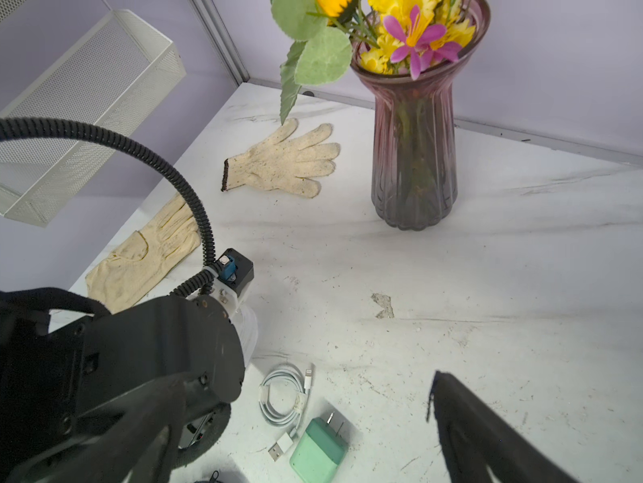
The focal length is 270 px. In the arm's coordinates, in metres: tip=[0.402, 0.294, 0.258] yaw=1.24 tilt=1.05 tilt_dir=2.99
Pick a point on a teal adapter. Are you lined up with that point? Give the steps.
Teal adapter: pixel (321, 448)
Going straight down, the gripper lands at: (373, 408)
Error right in the image ≈ -0.051 m
Error up in the image ≈ -0.031 m
Image right, in the arm's axes = (cos(yaw), sin(yaw)) = (cos(1.24), sin(1.24)) = (0.325, 0.946)
Image up, in the arm's axes = (-sin(yaw), cos(yaw)) = (-0.946, 0.325)
Move = error right × image right + error up × image up = -0.051 × (0.325, 0.946) + (-0.031) × (-0.946, 0.325) = (0.013, -0.058) m
Goal = tip + move = (0.402, 0.294) + (0.013, -0.058) = (0.415, 0.236) m
Length of the move = √(0.013² + (-0.058)²) = 0.059 m
Lined up (within 0.02 m)? 0.059 ≥ 0.02, so no
